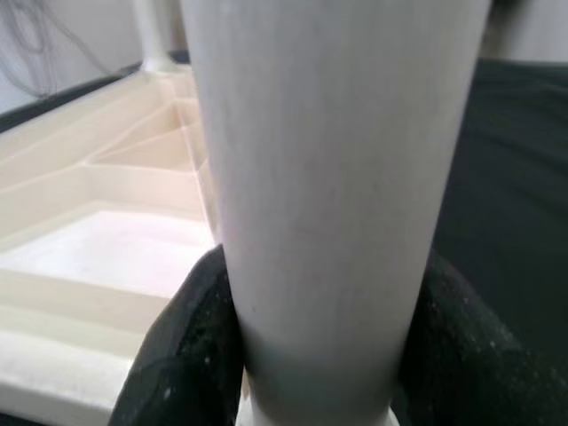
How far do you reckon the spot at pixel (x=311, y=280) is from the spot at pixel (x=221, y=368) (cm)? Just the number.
2.5
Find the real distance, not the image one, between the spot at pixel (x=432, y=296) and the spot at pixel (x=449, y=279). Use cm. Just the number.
0.6
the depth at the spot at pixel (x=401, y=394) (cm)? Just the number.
8.5
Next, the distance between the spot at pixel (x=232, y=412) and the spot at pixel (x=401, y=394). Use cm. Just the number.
4.2
